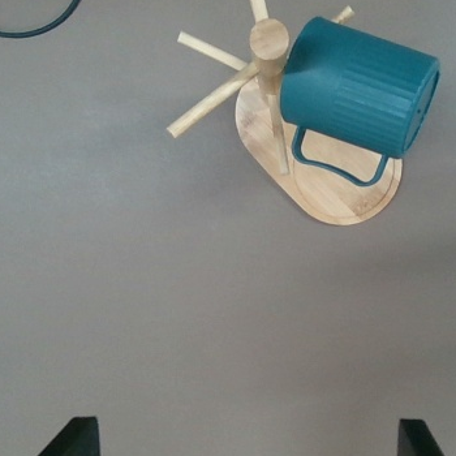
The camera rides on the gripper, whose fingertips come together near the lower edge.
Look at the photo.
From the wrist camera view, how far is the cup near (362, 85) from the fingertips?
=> Around 0.267 meters
